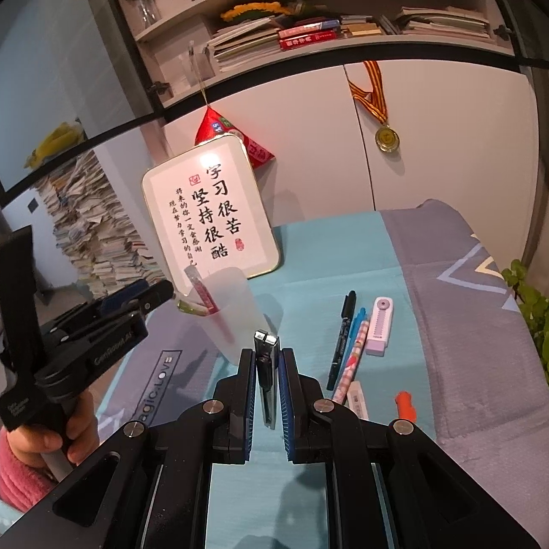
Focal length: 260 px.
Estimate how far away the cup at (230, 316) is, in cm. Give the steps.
Real span ≈ 6.2 cm
Opposite edges: (203, 329), (256, 304)
Apparent span = sqrt((256 - 203)^2 + (329 - 304)^2) = 59 px
Depth = focal length * real span / apparent span = 260 * 6.2 / 59 = 27.3 cm
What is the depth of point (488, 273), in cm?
26.8
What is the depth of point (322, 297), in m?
0.350
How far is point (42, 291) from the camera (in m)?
2.552
